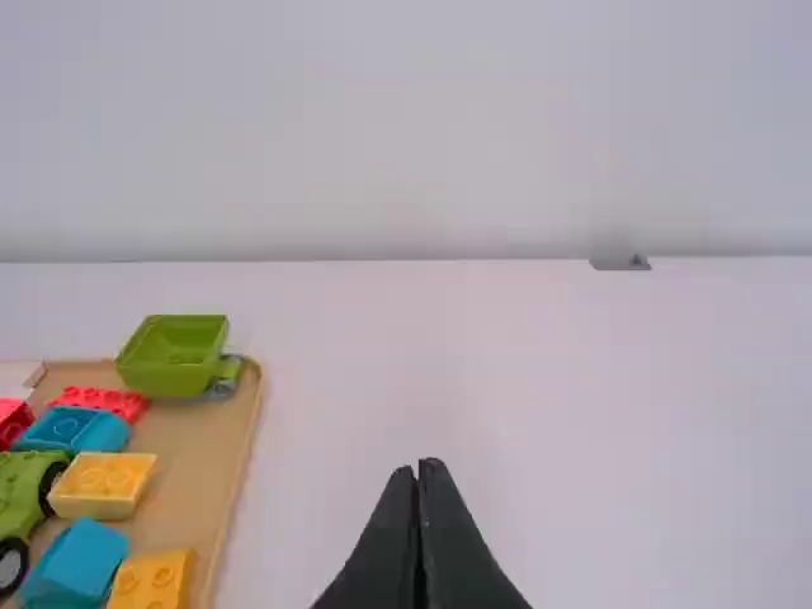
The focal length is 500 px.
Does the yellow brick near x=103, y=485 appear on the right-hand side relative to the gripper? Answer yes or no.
No
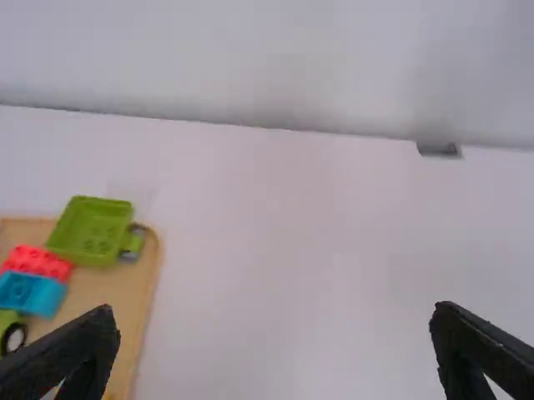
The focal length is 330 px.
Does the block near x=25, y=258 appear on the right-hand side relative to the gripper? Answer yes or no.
No
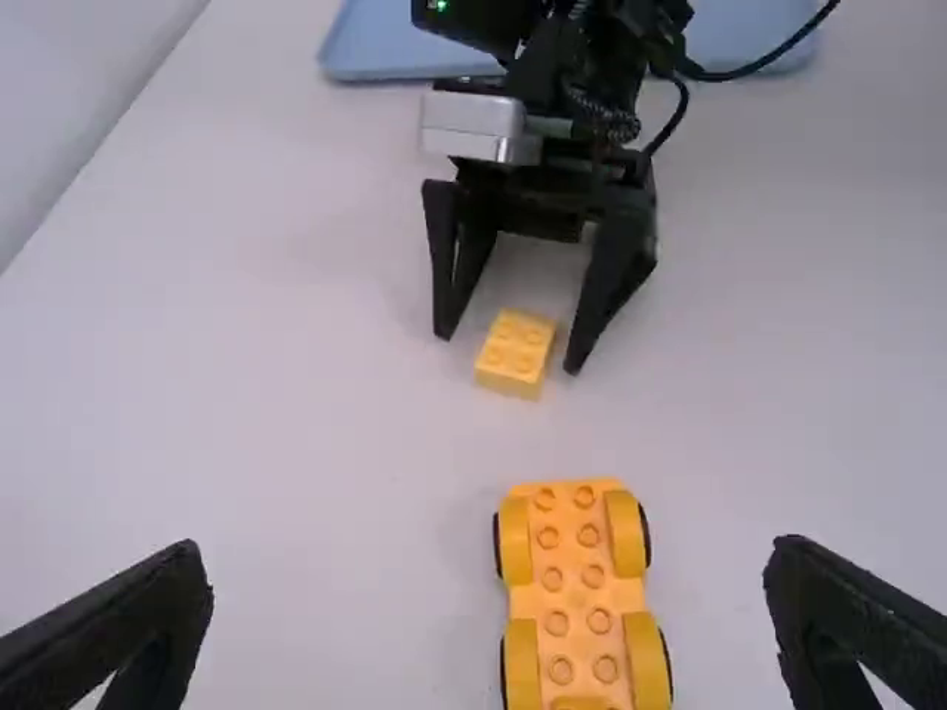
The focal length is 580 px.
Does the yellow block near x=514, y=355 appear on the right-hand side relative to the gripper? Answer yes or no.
Yes
